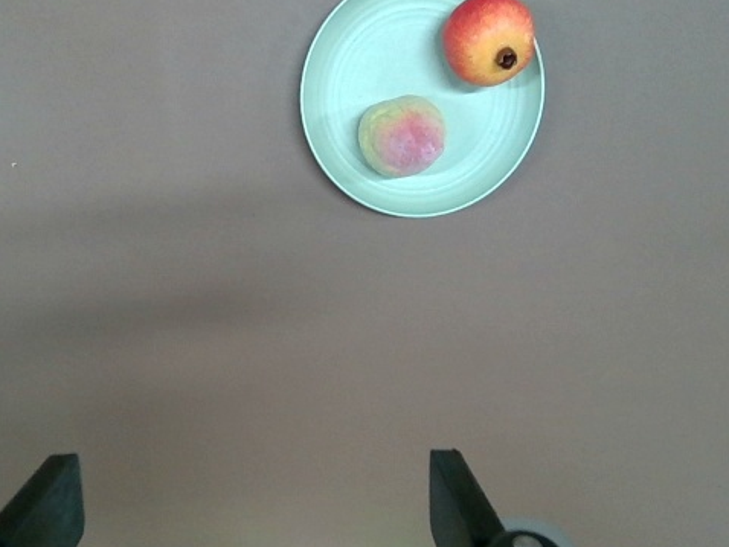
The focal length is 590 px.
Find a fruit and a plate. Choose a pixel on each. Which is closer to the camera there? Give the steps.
Fruit: at (490, 31), depth ≈ 48.0 cm
Plate: at (377, 52), depth ≈ 55.1 cm
Comparison: 48.0 < 55.1
Closer: fruit
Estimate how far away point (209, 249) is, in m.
0.600
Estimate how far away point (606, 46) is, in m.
0.550
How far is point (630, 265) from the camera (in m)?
0.600
